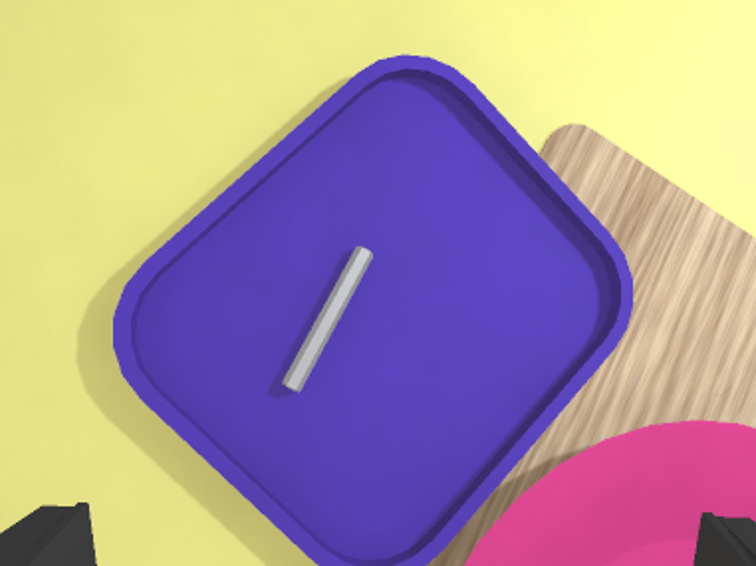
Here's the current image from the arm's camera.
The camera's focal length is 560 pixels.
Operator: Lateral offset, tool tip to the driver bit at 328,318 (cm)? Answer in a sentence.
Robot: The lateral offset of the driver bit at 328,318 from the gripper fingertips is 2.6 centimeters to the left.
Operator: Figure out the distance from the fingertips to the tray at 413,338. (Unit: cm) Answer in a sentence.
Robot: The straight-line distance between the gripper tips and the tray at 413,338 is 14.6 centimeters.
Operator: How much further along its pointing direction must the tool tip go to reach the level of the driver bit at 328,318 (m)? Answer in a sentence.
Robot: The forward distance from the fingertips along the gripper's axis to the driver bit at 328,318 is 0.133 meters.
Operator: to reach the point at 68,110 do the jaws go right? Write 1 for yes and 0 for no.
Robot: 0
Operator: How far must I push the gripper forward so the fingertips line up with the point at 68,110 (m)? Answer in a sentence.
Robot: Looking down the gripper's axis, the fingertips are behind the point at 68,110 by 0.148 meters.
